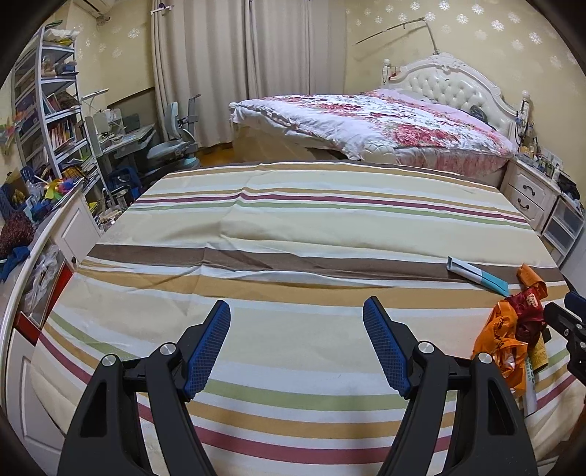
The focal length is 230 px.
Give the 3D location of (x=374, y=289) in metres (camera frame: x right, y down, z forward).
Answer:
(0.072, 0.040, 0.193)

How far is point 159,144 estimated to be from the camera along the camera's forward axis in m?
1.793

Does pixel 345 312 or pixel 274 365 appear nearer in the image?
pixel 274 365

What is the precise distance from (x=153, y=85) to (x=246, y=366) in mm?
2858

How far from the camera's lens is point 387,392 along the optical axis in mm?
125

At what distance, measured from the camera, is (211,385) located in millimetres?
133

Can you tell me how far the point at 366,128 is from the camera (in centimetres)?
58.9

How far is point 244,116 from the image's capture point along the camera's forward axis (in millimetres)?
1411

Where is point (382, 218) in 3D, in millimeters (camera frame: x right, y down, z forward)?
(110, -35, 271)

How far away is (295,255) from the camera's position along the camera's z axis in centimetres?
22.9

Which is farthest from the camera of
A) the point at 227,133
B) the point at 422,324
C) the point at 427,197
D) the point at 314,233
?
the point at 227,133

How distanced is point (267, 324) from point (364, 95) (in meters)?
2.625

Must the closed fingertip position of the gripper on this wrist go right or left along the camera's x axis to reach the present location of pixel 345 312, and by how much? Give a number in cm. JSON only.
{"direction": "right", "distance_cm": 4.1}

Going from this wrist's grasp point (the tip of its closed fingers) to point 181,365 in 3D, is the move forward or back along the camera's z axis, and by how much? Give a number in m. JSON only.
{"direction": "back", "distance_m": 0.065}

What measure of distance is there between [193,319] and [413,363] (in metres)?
0.172

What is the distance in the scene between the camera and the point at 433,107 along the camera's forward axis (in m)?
1.473

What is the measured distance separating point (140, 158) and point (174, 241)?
7.144 feet

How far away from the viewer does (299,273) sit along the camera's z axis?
210 millimetres

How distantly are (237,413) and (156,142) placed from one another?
2.704 m

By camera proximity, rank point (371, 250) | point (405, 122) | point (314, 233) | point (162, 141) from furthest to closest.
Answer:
point (162, 141) → point (405, 122) → point (314, 233) → point (371, 250)

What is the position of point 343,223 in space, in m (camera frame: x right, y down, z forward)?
(0.057, -0.026, 0.265)

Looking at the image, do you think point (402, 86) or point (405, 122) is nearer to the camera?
point (405, 122)

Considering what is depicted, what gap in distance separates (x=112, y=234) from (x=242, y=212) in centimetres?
22.9

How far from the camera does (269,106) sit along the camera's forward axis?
1.050 metres

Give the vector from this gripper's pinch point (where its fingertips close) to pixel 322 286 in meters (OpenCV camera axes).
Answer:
(0.024, 0.002, 0.068)

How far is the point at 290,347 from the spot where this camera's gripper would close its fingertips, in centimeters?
5.0

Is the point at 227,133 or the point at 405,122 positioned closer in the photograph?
the point at 405,122
